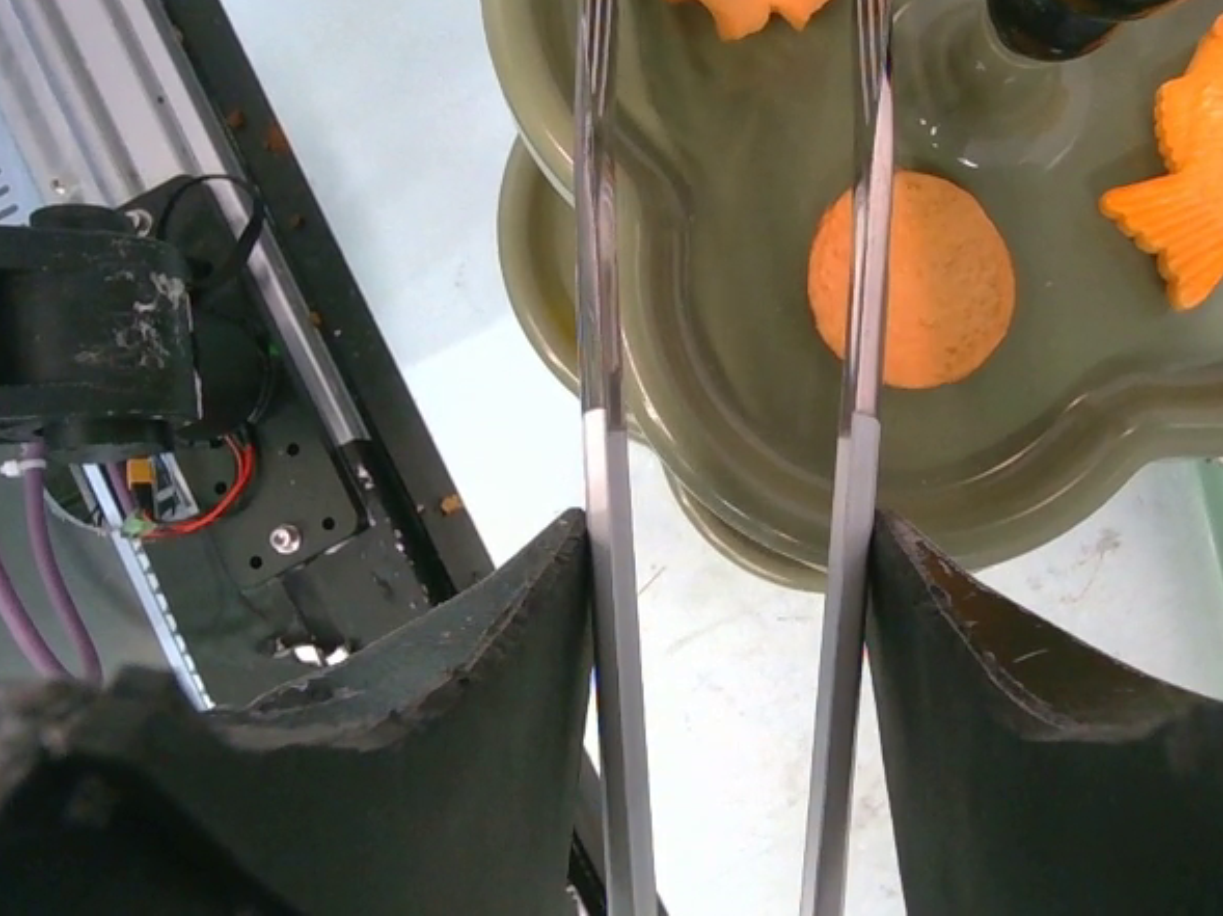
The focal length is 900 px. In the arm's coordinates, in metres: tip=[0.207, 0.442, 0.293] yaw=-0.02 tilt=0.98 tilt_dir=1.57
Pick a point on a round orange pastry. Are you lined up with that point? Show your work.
Round orange pastry: pixel (954, 281)
Spot straight below the gripper: (733, 523)
Gap right in the picture ≈ 0.044 m
Gap up in the picture ≈ 0.047 m
Picture right, in the arm's axes = (cos(yaw), sin(yaw)) = (cos(-0.02), sin(-0.02)) = (1.000, -0.020)
Picture up, in the arm's axes = (-sin(yaw), cos(yaw)) = (0.020, 1.000)
Move = gap right × picture right + gap up × picture up = 0.044 × (1.000, -0.020) + 0.047 × (0.020, 1.000) = (0.045, 0.046) m
Goal = tip + move = (0.207, 0.442) + (0.045, 0.046) = (0.252, 0.488) m
Distance to move = √(0.045² + 0.046²) = 0.064 m
Lined up (within 0.02 m)? 0.064 ≥ 0.02, so no
